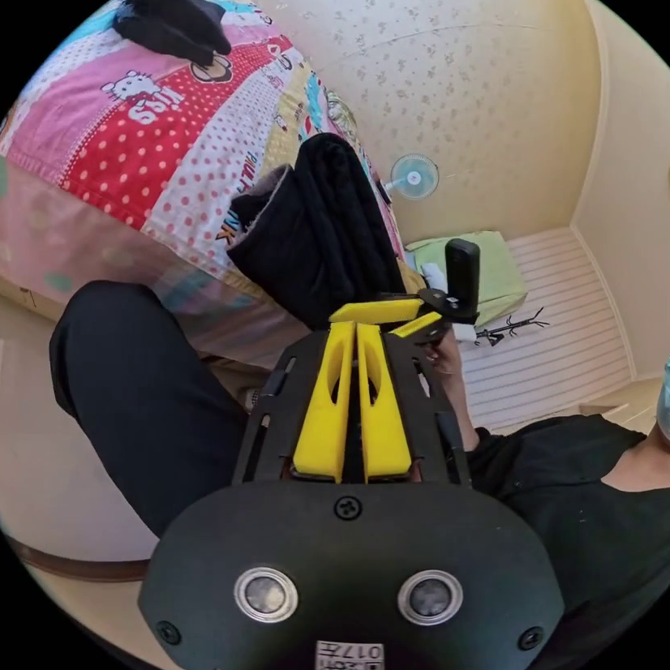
### How much greater is the camera distance to the point at (x=543, y=221) than to the point at (x=208, y=284) (m)?
1.65 m

### camera to the point at (x=493, y=302) distance pls
[m]
2.15 m

### What's the length of the vector from the point at (x=493, y=302) to the point at (x=431, y=240) (m)?
1.06 m

### Check which of the point at (x=508, y=276) and the point at (x=469, y=316) is farther from the camera.
The point at (x=508, y=276)

### The point at (x=469, y=316) is how far from the point at (x=543, y=221) (m)?
3.39 m

### Camera-to-point at (x=523, y=418) range (m)?
1.97 m

### How far is the point at (x=208, y=284) located from the point at (x=508, y=276) (m)?
2.87 m

